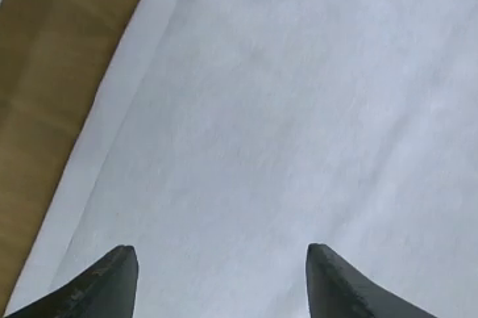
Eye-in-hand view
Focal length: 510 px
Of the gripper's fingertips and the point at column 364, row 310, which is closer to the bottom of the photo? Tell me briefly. The point at column 364, row 310 is closer to the bottom edge than the gripper's fingertips.
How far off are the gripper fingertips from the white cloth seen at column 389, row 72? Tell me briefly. Approximately 0.16 m.
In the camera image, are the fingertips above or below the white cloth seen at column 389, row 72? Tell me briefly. In the camera image, the fingertips are below the white cloth seen at column 389, row 72.
